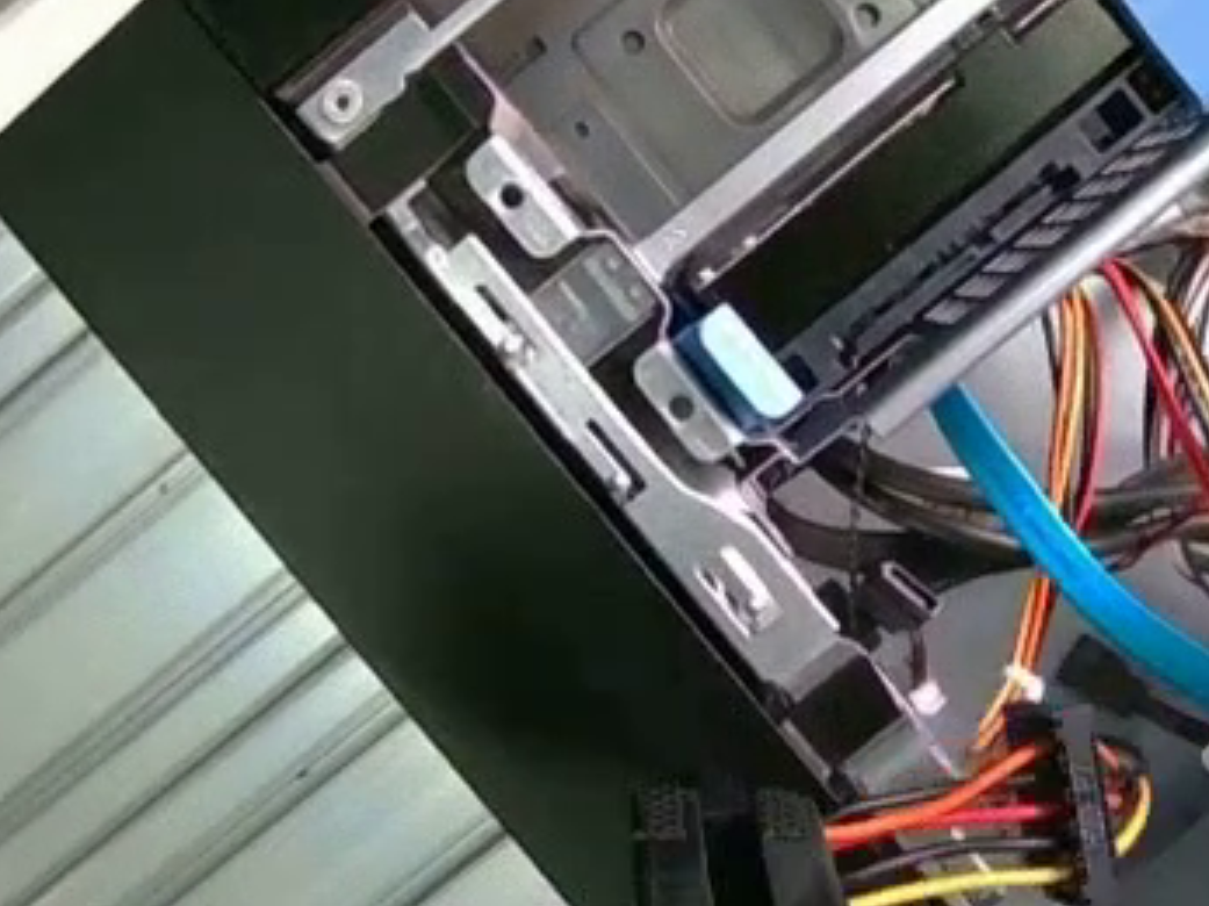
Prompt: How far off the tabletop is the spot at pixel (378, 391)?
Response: about 17.3 centimetres

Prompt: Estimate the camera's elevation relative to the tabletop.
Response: about 34.4 centimetres

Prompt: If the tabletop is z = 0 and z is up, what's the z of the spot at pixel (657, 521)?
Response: about 16.8 centimetres

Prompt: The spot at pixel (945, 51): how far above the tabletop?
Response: about 15.1 centimetres

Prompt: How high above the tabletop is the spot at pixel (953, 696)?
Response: about 0.0 centimetres

